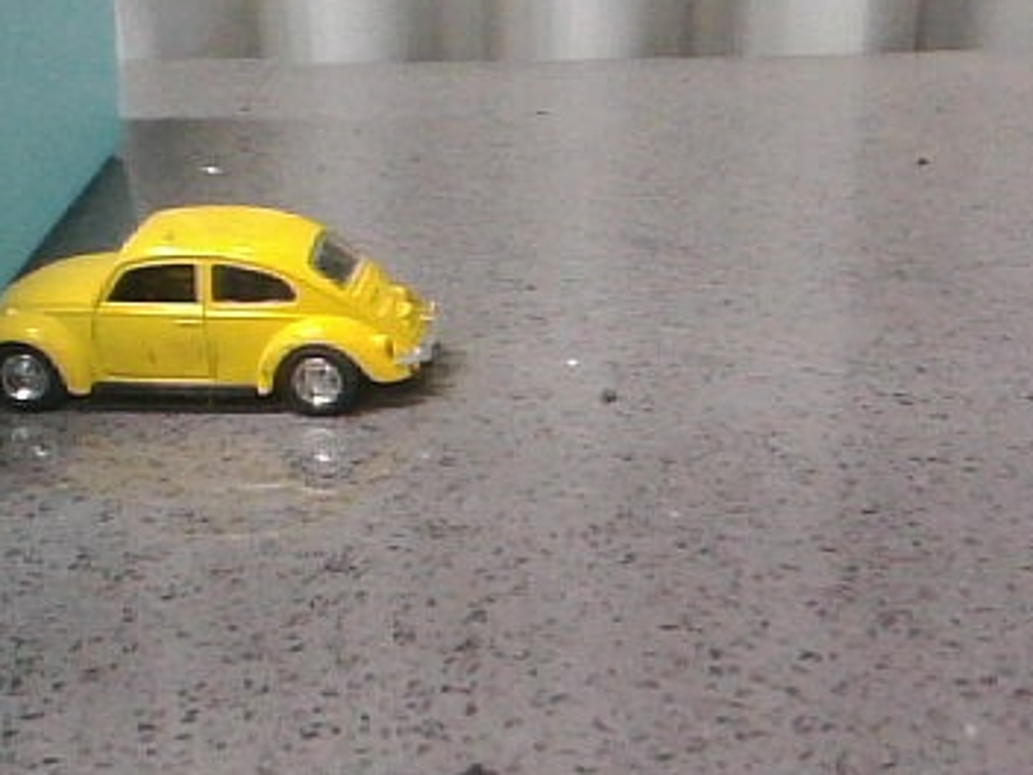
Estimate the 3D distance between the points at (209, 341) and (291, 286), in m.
0.023
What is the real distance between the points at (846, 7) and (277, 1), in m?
0.301
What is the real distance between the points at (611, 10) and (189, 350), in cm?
44.5
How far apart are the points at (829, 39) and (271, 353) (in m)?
0.476
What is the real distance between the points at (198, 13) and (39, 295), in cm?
46.4
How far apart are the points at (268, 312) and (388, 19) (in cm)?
43.8
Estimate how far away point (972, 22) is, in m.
0.776
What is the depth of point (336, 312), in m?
0.329
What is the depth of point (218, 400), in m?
0.331
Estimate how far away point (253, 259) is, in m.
0.325
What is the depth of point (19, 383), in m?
0.331
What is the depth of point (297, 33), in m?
0.755
